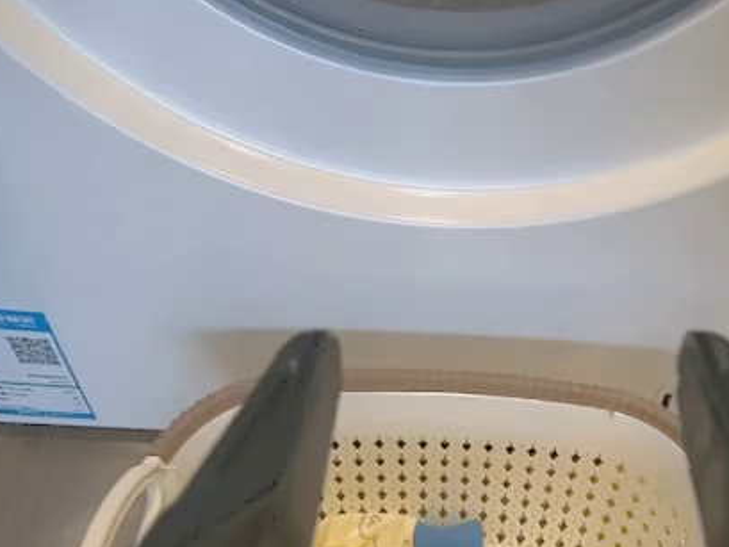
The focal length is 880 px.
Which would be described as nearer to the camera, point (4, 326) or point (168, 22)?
point (168, 22)

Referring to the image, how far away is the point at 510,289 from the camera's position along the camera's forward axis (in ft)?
1.516

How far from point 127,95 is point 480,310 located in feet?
0.687

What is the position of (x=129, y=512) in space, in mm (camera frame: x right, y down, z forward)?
(-105, 110, 425)

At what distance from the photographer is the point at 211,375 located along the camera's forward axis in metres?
0.555

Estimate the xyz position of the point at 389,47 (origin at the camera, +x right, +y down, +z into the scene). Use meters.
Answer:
(0.012, -0.101, 0.390)

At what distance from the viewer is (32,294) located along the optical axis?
1.703 ft

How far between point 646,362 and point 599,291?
70 millimetres

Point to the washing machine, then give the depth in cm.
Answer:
(624, 221), 41.5 cm

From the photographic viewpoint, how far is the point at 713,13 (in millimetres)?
349

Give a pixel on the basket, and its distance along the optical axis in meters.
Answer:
(624, 505), 0.489 meters

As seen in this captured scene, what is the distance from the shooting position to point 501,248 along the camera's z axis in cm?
44.1

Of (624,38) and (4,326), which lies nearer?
(624,38)

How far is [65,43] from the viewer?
40.7 cm

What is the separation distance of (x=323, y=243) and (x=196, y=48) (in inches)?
4.50

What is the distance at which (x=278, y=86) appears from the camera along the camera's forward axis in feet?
1.351

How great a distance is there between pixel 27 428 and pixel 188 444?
9.93 inches

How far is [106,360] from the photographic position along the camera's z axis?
21.94 inches
